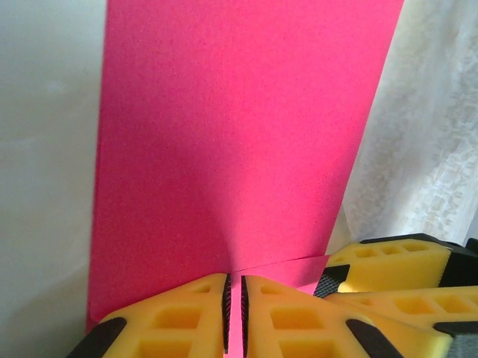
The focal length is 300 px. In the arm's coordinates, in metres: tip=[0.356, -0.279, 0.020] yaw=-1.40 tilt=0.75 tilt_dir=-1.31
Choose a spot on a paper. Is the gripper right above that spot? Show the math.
Paper: pixel (239, 134)
Where the gripper would land: (229, 283)
Error right in the image ~ 0.003 m
Error up in the image ~ 0.049 m
Image right, in the arm's axes = (cos(yaw), sin(yaw)) = (cos(-1.40), sin(-1.40)) = (0.170, -0.985)
Image up, in the arm's axes = (-sin(yaw), cos(yaw)) = (0.985, 0.170)
Move = error right * image right + error up * image up = 0.003 * (0.170, -0.985) + 0.049 * (0.985, 0.170) = (0.049, 0.005) m
Goal = tip + move = (0.356, -0.279) + (0.049, 0.005) = (0.405, -0.274) m
Distance to move = sqrt(0.049**2 + 0.005**2) = 0.049 m
Lined up (within 0.02 m)? 0.049 >= 0.02, so no
